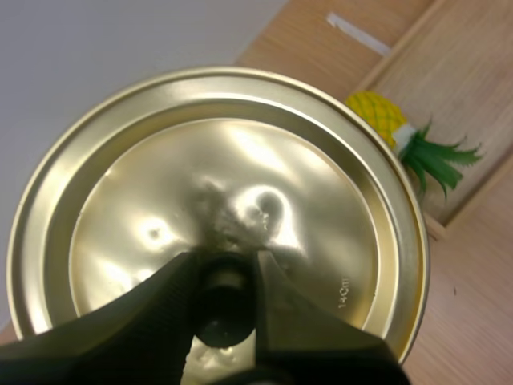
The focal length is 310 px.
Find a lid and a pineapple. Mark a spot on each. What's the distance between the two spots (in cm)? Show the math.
Lid: at (236, 160), depth ≈ 13.8 cm
Pineapple: at (421, 156), depth ≈ 27.2 cm
Difference across the image ≈ 15.2 cm
Depth difference = 27.2 - 13.8 = 13.4 cm
Total distance = √(difference across the image² + depth difference²) = √(15.2² + 13.4²) = 20.3 cm
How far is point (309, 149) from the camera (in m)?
0.138
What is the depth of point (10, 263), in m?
0.127
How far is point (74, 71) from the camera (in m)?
0.426
